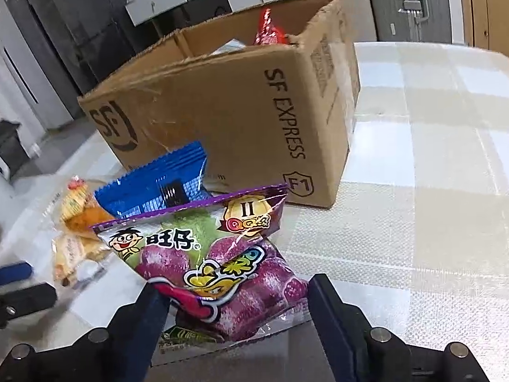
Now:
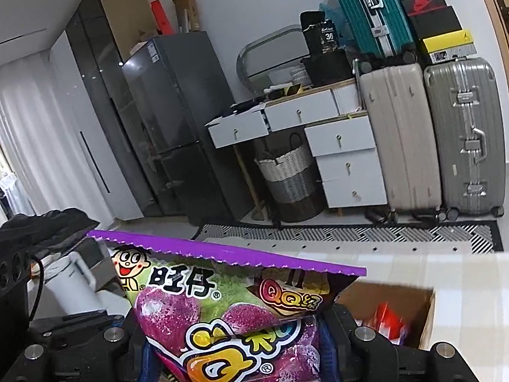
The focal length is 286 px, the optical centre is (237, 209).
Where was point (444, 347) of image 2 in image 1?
on the gripper
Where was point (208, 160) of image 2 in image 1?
[129, 41]
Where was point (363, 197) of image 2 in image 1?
hidden
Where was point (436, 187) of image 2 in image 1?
hidden
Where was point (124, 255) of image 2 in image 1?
moved
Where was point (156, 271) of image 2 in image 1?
moved
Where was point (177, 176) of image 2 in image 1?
[100, 65]
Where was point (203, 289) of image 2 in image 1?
moved
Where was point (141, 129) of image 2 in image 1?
[61, 26]
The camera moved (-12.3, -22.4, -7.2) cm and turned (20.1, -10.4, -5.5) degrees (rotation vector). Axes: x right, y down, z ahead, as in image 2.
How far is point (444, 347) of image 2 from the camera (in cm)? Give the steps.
In image 1: it moves with the camera, so can't triangulate
Depth by eye ≈ 6.3 cm
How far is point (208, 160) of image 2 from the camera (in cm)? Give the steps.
In image 1: (129, 41)
Lens distortion: too large to triangulate
Depth by eye ≈ 226.8 cm
